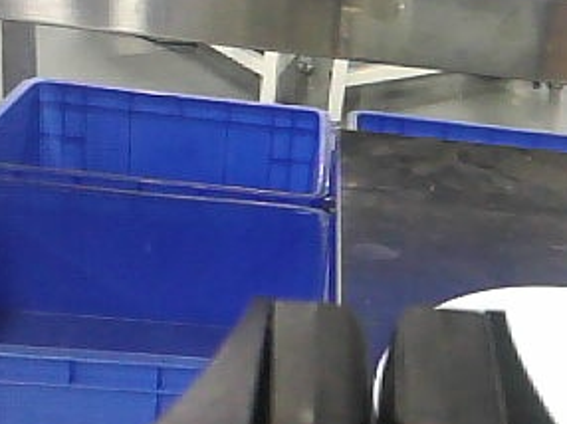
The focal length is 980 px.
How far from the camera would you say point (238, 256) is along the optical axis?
113.9 cm

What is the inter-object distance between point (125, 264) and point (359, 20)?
2.020 ft

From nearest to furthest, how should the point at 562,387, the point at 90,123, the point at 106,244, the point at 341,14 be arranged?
the point at 562,387 < the point at 341,14 < the point at 106,244 < the point at 90,123

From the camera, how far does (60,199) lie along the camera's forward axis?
111.8 cm

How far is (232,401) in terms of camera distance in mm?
96

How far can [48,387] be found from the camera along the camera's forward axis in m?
0.82

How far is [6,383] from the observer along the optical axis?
81.7cm

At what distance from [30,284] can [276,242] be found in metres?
0.29

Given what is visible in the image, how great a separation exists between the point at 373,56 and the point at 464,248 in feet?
0.55

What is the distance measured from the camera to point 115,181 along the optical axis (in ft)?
3.69

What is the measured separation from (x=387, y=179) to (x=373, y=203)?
35 mm

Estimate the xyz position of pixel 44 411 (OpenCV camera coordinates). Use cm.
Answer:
(-19.3, 16.1, 83.1)

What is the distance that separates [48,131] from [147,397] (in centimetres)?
63.7

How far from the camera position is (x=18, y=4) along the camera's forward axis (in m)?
0.60

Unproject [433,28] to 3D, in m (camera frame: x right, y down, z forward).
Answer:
(0.093, -0.115, 0.604)

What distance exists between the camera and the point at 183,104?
1330 millimetres

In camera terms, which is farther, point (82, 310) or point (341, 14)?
point (82, 310)

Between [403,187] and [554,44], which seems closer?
[403,187]

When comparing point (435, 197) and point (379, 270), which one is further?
point (435, 197)

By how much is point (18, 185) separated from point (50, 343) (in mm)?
178

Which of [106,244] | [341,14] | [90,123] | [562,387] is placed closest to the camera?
[562,387]

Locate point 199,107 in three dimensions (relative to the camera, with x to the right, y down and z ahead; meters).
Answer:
(-0.113, -0.141, 1.334)

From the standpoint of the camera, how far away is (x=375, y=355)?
1.308 feet
